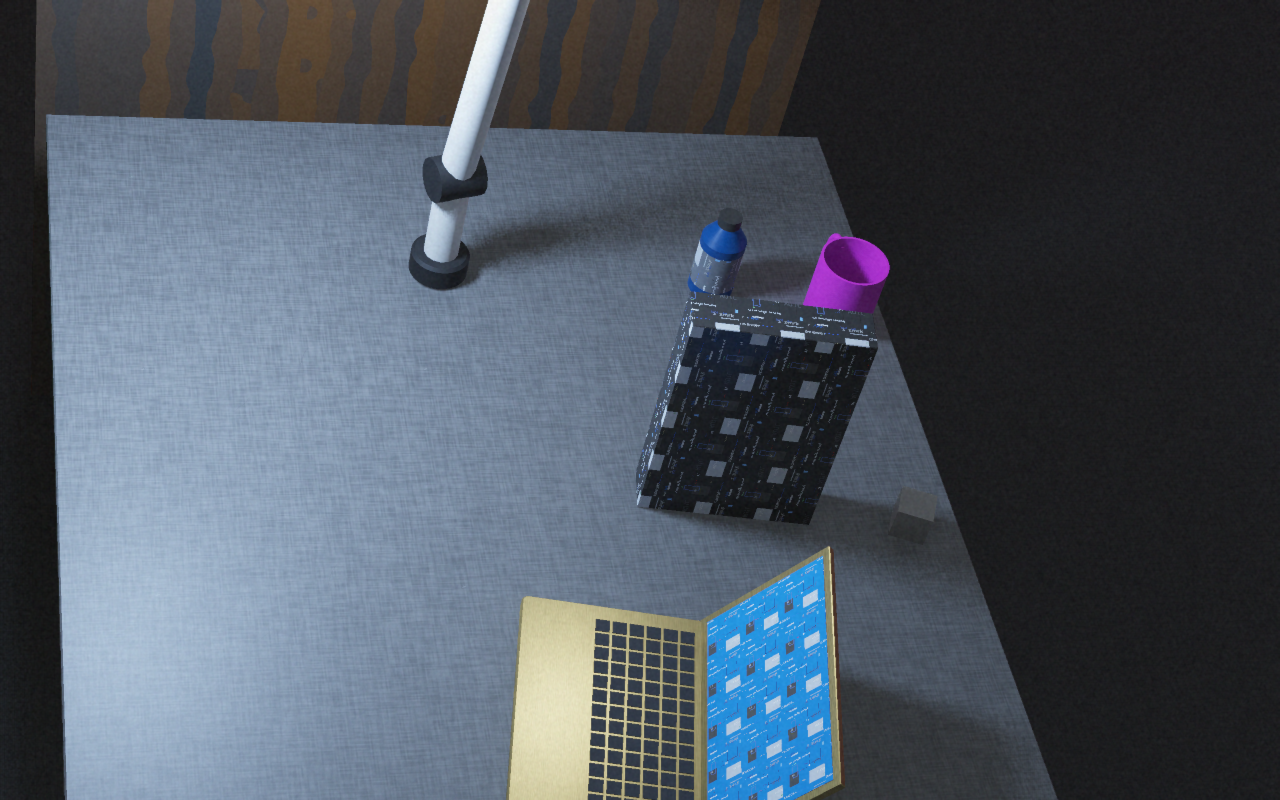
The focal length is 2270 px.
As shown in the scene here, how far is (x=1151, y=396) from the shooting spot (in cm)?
398.4

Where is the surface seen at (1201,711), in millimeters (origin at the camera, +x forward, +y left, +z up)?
(3508, -867, -481)

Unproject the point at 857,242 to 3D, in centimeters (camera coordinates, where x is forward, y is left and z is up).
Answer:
(288.2, -27.6, 20.0)

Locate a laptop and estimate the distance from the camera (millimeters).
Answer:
(682, 698), 2438 millimeters

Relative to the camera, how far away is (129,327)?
266.5 cm

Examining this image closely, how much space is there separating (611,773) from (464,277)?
0.740 metres

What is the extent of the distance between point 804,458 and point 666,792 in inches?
17.31

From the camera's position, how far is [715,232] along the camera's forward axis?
283.7 cm

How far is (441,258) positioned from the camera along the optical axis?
279.1cm

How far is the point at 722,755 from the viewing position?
2366 millimetres

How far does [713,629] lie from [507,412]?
39.1cm

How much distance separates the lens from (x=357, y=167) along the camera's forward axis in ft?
9.637

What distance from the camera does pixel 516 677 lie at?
241.6 centimetres

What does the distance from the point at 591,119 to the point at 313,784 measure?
1.291m

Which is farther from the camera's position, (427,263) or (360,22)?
(360,22)

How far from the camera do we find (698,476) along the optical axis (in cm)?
259.6

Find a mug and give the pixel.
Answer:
(848, 275)

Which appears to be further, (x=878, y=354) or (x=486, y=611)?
(x=878, y=354)
